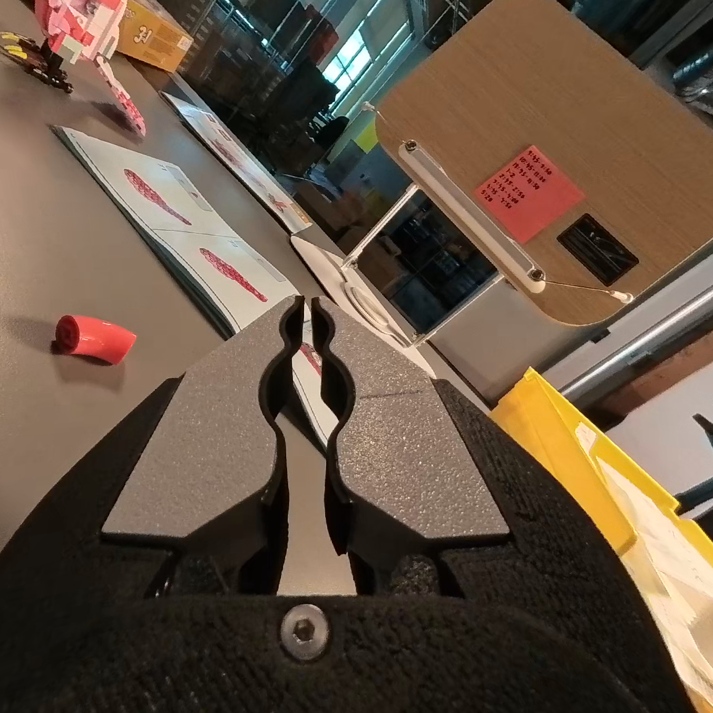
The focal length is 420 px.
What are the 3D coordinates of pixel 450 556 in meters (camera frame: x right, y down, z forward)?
(0.013, 0.029, 0.066)

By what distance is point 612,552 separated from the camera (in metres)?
0.068

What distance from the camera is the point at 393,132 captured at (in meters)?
0.481

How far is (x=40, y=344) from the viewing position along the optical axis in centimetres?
15.2

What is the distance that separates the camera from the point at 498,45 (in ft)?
1.557

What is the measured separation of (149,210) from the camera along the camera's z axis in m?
0.281

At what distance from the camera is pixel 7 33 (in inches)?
10.56

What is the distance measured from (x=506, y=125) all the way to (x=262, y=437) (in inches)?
19.83

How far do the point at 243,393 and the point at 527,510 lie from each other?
5.7 centimetres

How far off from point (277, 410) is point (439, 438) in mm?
42

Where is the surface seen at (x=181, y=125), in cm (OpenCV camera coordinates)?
(-21.0, -27.4, 47.0)

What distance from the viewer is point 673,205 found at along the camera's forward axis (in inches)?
17.80

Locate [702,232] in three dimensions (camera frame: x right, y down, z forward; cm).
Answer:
(33.1, -12.2, 44.9)

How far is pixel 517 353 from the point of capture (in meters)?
4.152

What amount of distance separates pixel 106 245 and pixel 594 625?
0.836 ft

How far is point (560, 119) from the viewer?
46.5cm
